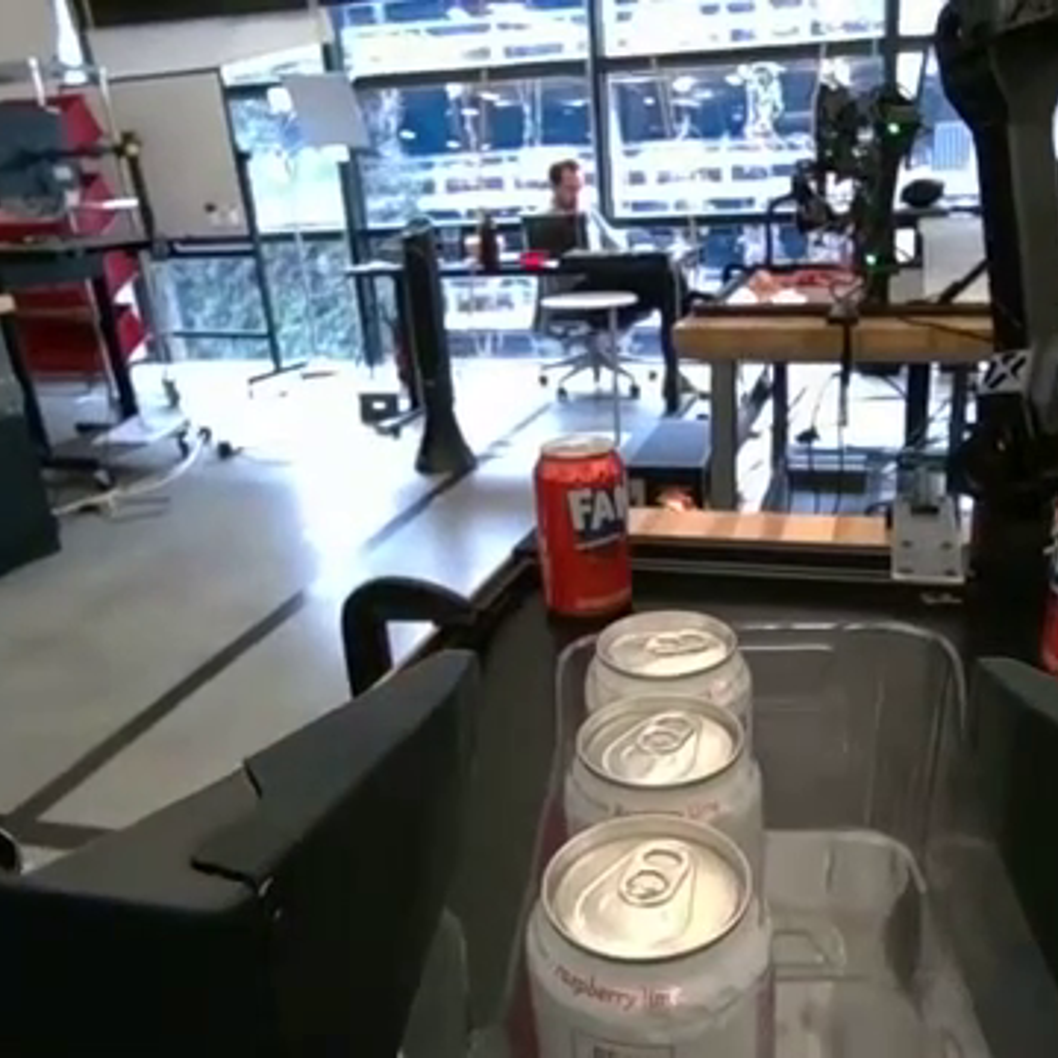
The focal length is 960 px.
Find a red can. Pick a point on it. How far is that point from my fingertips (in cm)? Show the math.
Where the fingertips would meet: at (729, 704), depth ≈ 11.0 cm
Red can: at (583, 468), depth ≈ 65.9 cm
Ahead = object depth − fingertip depth = 65.9 − 11.0 = 54.9 cm
Right of the fingertips ≈ -5.0 cm
Down from the fingertips ≈ -6.7 cm
Total distance = √(ahead² + right² + down²) = √(54.9² + (-5.0)² + (-6.7)²) = 55.5 cm
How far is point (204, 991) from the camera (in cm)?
5.2
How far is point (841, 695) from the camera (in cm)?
44.3
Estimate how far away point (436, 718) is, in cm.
8.9
